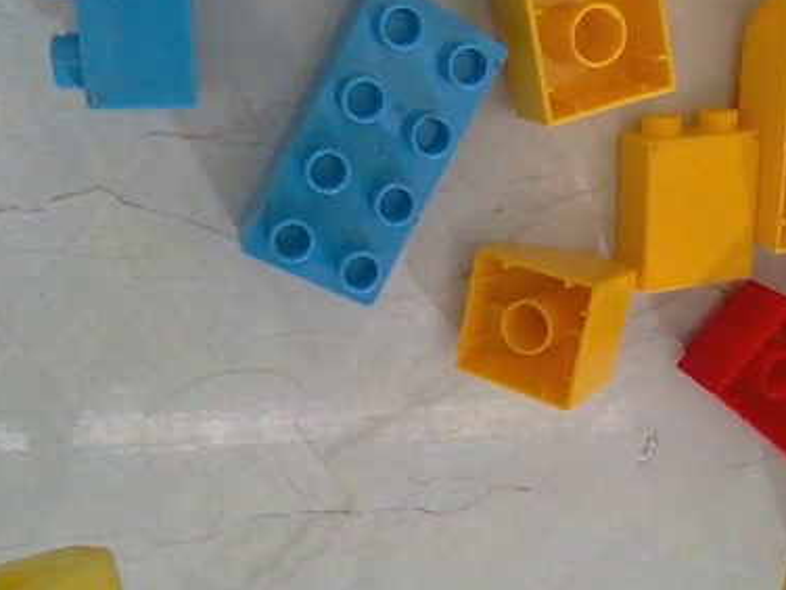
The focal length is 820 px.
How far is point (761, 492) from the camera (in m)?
0.26
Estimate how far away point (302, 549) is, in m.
0.22
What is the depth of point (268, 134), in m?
0.18
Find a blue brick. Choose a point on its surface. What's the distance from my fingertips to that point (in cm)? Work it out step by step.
Where the fingertips would meet: at (452, 589), depth ≈ 9.3 cm
Blue brick: at (377, 137), depth ≈ 16.9 cm
Ahead = object depth - fingertip depth = 16.9 - 9.3 = 7.6 cm
Right of the fingertips ≈ -1.5 cm
Down from the fingertips ≈ -6.4 cm
Total distance = √(ahead² + right² + down²) = √(7.6² + (-1.5)² + (-6.4)²) = 10.0 cm
